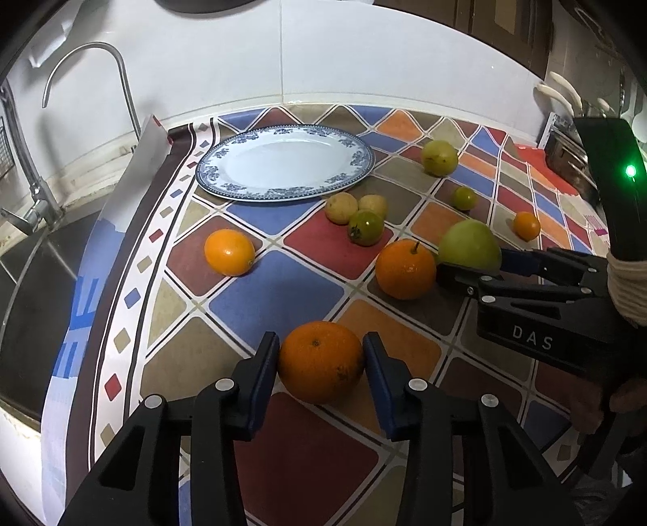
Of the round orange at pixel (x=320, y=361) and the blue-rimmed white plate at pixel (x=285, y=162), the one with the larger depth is the blue-rimmed white plate.
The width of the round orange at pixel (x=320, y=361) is thirty-seven millimetres.
